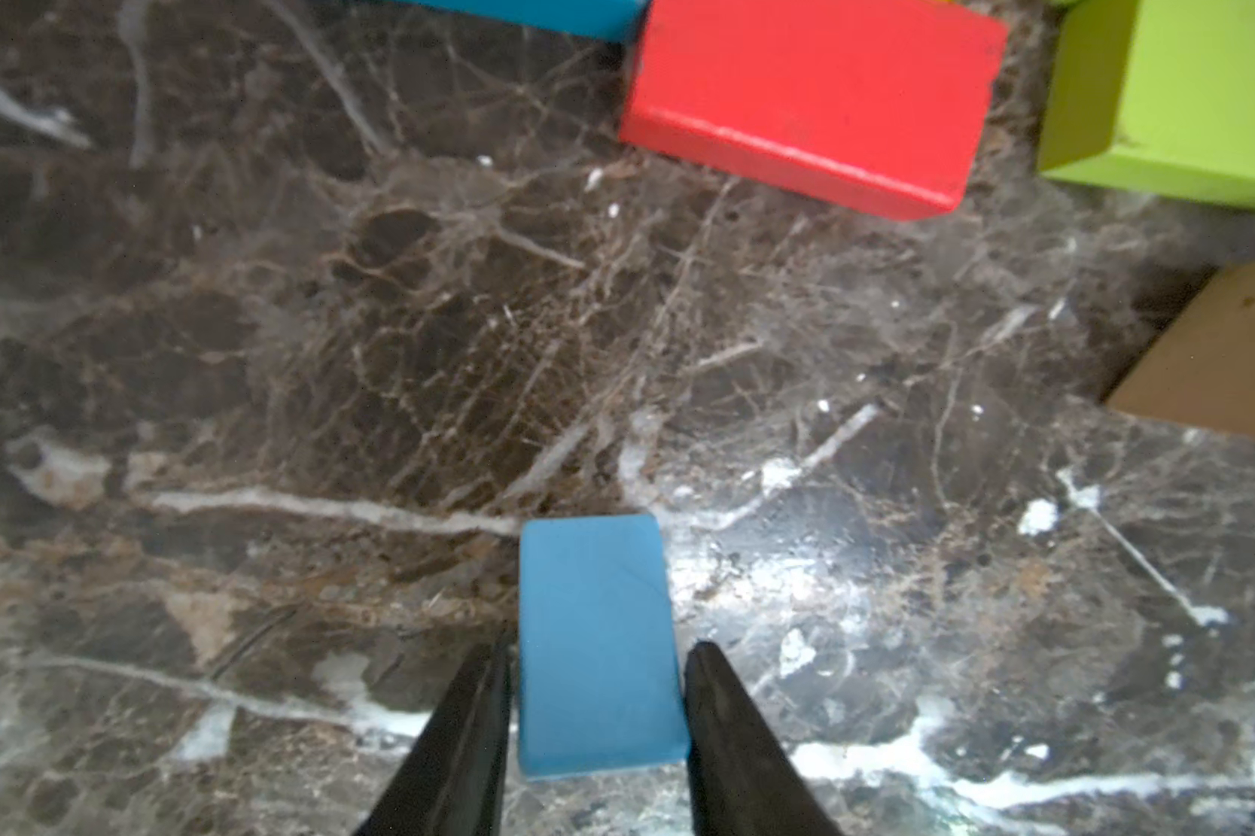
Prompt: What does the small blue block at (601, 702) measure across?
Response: Around 2.7cm across.

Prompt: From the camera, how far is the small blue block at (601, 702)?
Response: About 8.4cm from the camera.

